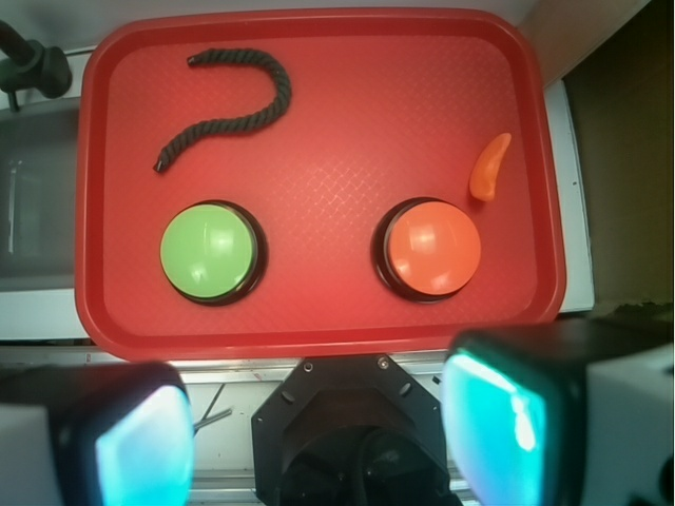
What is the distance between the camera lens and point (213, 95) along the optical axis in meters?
0.322

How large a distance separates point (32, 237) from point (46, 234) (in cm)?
1.7

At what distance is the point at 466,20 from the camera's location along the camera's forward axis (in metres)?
0.318

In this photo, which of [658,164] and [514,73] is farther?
[514,73]

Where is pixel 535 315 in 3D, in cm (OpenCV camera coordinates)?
(19.1, 5.1, 30.0)

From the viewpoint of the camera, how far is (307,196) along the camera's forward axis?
31.5 cm

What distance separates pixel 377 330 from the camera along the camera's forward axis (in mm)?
303

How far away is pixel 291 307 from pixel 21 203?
28.4cm

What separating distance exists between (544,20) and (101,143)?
1.423 ft

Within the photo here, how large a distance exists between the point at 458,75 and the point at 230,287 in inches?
11.42

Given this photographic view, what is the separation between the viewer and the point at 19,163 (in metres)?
0.320

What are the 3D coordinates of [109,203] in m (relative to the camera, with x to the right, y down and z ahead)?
(-0.196, -0.050, 0.314)

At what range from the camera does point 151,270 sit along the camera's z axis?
0.309m

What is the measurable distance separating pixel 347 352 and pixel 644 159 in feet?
0.945

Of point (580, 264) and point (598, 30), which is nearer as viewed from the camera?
point (598, 30)

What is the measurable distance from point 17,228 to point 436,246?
38.8 cm

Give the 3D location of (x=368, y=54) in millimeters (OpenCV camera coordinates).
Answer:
(46, -196, 327)

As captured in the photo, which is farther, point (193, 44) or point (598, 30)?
point (193, 44)

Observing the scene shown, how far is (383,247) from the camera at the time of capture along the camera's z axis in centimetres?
28.0

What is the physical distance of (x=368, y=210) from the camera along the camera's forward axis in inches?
12.38

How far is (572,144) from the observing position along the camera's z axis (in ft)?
1.063
